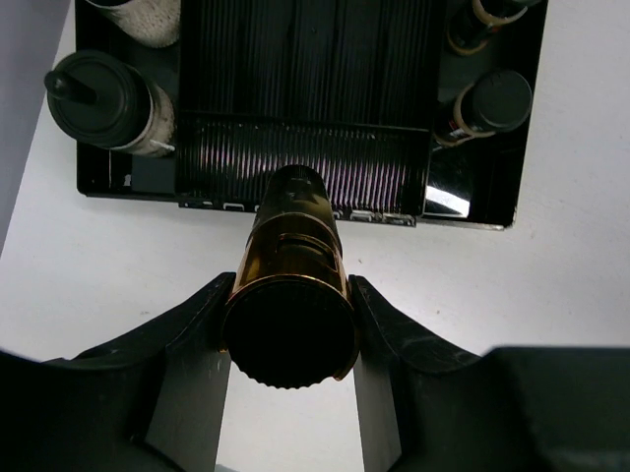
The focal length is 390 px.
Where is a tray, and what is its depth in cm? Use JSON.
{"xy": [331, 86], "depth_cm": 35.1}
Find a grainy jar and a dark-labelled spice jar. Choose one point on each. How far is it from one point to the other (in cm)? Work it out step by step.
Grainy jar: at (150, 20), depth ≈ 30.5 cm
Dark-labelled spice jar: at (103, 103), depth ≈ 25.8 cm
Gap across the image ≈ 8.5 cm
Depth gap = 30.5 − 25.8 = 4.7 cm
Straight-line distance = √(gap across the image² + depth gap²) = √(8.5² + 4.7²) = 9.7 cm
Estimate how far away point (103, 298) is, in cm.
39.5
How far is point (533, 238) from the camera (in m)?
0.376
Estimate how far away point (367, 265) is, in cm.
38.3
